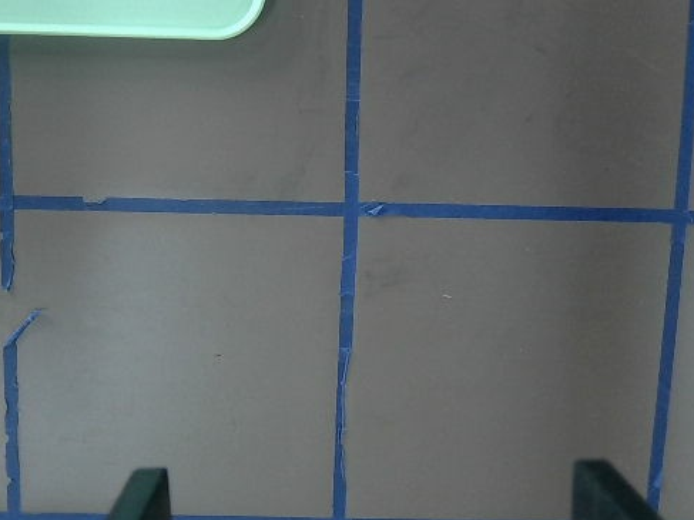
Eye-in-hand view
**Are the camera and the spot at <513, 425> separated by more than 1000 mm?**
No.

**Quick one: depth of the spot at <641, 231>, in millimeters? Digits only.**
485

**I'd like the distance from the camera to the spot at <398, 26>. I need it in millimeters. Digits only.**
452

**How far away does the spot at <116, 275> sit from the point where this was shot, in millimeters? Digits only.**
467

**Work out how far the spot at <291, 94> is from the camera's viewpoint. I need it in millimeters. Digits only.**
455

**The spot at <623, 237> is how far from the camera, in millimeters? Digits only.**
484

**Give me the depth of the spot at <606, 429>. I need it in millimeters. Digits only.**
506

